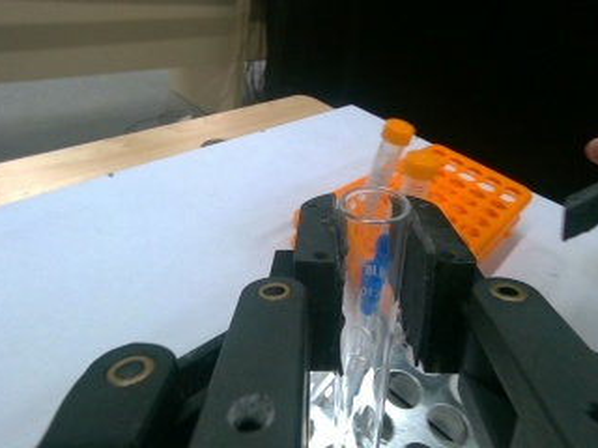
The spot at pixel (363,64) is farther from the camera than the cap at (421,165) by 111.3cm.
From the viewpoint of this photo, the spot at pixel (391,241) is 8.7cm away.
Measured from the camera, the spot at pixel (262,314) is 6.6cm away.
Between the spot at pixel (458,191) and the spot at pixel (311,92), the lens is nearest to the spot at pixel (458,191).
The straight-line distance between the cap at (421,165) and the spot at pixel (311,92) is 134.5cm.
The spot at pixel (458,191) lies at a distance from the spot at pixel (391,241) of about 32.3cm.
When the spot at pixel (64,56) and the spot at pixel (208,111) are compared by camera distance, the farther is the spot at pixel (208,111).
